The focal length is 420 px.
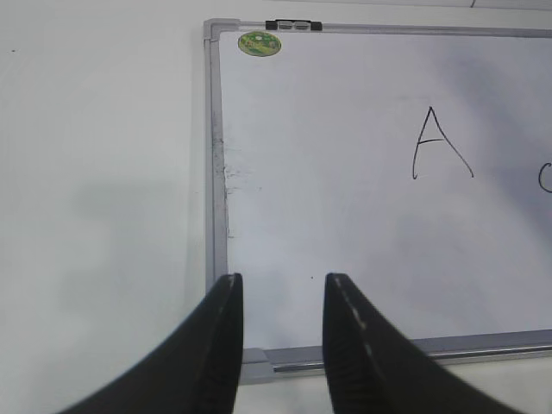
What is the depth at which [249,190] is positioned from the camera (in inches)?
15.32

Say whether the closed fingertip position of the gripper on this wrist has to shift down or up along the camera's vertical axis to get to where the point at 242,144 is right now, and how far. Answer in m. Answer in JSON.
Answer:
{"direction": "up", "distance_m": 0.084}

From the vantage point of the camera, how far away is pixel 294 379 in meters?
0.29

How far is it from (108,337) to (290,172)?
0.681 ft

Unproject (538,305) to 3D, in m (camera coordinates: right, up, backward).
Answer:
(0.211, -0.091, -0.344)

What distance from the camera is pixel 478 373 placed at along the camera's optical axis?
1.016 ft

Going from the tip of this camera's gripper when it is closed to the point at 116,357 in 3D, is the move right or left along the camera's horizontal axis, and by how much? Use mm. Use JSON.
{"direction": "left", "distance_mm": 112}

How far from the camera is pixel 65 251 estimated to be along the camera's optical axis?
33.9cm

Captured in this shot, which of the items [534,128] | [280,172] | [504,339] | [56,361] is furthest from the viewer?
[534,128]

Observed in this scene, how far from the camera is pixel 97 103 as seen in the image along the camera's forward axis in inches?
17.48

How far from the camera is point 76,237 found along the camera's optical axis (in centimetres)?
34.7

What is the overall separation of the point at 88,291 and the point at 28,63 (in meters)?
0.30

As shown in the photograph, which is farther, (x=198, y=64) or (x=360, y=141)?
(x=198, y=64)

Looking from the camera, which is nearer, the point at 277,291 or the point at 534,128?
the point at 277,291

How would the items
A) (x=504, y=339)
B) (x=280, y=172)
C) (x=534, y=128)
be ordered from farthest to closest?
(x=534, y=128) → (x=280, y=172) → (x=504, y=339)

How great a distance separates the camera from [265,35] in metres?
0.54

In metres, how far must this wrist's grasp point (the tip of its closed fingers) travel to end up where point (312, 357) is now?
0.20

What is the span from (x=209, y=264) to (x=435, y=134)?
0.28 meters

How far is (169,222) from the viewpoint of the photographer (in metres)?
0.36

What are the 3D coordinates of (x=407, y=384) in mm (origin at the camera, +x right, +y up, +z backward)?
(21, -31, -69)

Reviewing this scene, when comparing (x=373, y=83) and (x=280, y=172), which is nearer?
(x=280, y=172)

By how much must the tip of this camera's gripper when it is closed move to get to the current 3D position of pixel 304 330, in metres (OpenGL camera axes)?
(0.018, -0.066, -0.194)

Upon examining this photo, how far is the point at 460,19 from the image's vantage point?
61.6 centimetres

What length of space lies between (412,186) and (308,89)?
0.17 meters

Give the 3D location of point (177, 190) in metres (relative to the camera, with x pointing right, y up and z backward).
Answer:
(-0.090, 0.002, -0.384)

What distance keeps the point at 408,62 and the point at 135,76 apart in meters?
0.33

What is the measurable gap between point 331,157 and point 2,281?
0.977 feet
